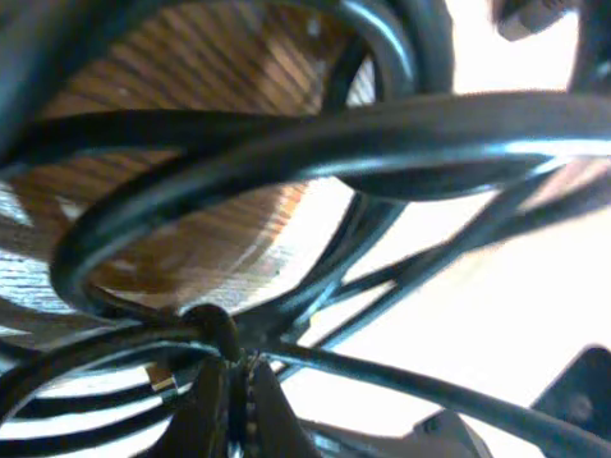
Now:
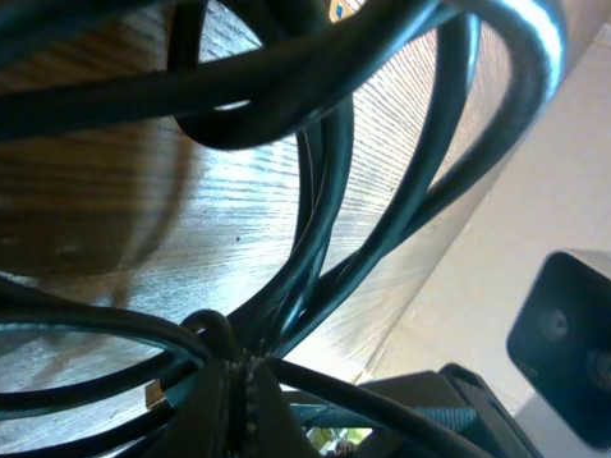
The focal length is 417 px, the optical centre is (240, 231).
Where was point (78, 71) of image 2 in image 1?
[229, 96]
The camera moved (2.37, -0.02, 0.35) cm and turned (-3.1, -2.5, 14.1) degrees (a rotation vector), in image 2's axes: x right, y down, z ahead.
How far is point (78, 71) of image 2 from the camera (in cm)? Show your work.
Match in image 1: (229, 96)
Lens distortion: small
With the camera's turn undone = (229, 96) rotated by (3.1, 2.5, -14.1) degrees = (211, 76)
Parallax in x = 211 − 78 = 133 px
Pixels from centre = 211 − 240 = -29 px
Depth = (focal length × move right − pixels from centre × move ahead) / parallax = (417 × 2.37 − (-29) × 0.35) / 133 = (988.29 − (-10.15)) / 133 = 998.44 / 133 = 7.5 cm
